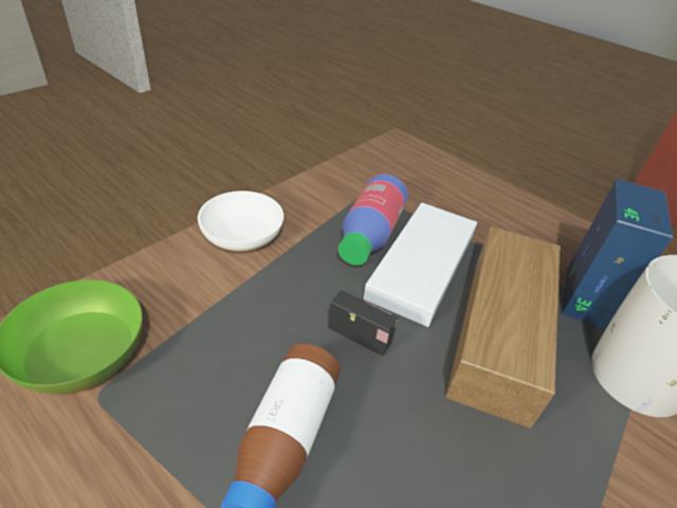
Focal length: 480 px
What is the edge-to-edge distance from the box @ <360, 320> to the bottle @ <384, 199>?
Around 0.06 m
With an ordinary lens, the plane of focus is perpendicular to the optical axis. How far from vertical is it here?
Around 42°
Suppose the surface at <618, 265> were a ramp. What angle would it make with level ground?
Around 90°
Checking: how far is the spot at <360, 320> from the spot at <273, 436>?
Around 0.13 m
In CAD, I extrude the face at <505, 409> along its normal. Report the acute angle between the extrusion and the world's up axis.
Around 90°
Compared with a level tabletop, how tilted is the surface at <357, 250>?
Around 89°
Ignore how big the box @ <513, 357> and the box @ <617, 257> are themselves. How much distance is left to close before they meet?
Around 0.02 m
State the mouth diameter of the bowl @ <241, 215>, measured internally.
Around 0.08 m
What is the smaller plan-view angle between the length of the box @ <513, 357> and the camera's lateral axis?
Around 69°
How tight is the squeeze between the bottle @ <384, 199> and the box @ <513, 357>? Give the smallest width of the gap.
Around 0.09 m
